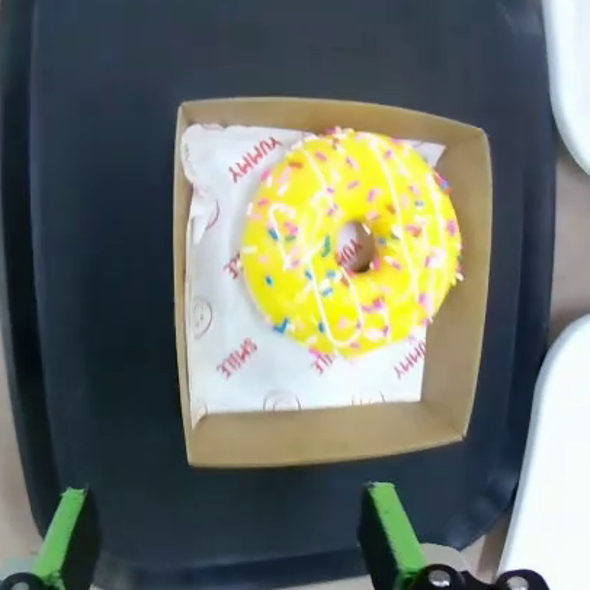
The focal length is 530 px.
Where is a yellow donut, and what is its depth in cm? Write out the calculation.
Position in the image: (345, 176)
Endpoints: (316, 137), (381, 345)
Size in the image = √((381 − 316)² + (345 − 137)²) = 218 px
Physical size ≈ 8.8 cm
Depth = focal length × physical size / size in the image = 530 × 8.8 / 218 = 21.4 cm
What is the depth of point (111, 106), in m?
0.206
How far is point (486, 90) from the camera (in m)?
0.233
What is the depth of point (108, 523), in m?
0.246
